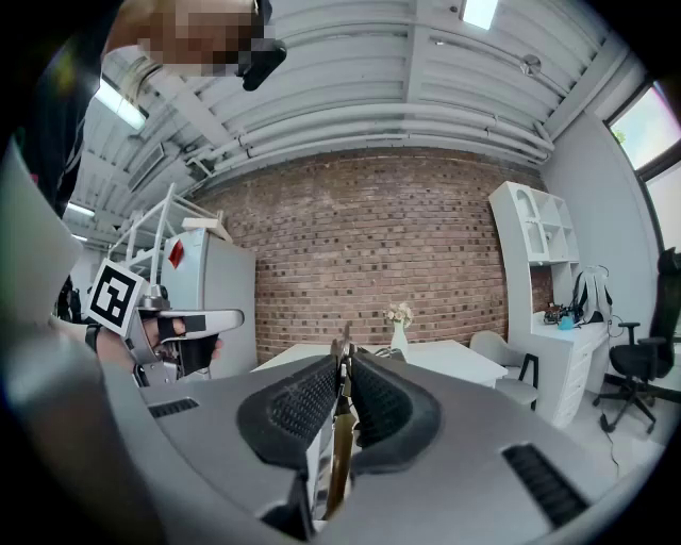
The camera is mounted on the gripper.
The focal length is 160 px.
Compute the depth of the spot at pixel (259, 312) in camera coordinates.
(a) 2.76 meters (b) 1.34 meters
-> b
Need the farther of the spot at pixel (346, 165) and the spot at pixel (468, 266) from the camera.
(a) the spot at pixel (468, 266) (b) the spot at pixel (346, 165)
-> b
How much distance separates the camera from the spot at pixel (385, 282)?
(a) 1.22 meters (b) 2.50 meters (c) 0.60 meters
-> a
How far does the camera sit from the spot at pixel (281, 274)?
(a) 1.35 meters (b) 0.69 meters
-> a
